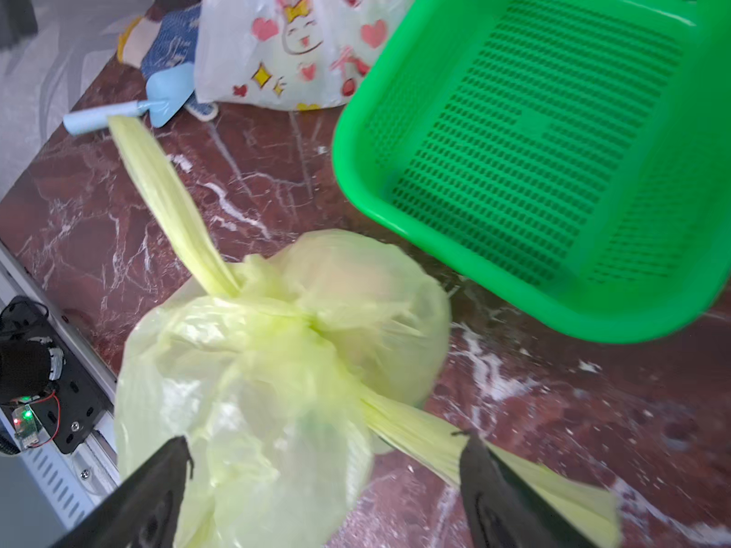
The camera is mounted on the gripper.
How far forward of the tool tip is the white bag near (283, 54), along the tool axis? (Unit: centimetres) I'd say 32.5 centimetres.
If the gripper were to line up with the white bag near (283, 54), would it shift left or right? That's left.
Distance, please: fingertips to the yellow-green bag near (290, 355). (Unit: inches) Roughly 2.2 inches.
